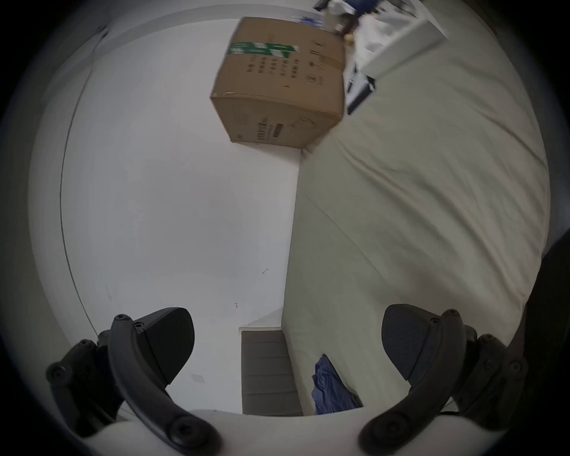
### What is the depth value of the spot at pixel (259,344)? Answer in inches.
Roughly 43.6 in.

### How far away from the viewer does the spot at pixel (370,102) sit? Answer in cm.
About 30.8 cm from the camera.

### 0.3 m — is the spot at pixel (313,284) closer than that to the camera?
no

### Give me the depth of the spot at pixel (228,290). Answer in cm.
It's about 128.8 cm away.

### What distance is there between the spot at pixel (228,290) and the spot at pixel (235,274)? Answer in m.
It comes to 0.167 m.

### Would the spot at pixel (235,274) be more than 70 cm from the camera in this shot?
yes

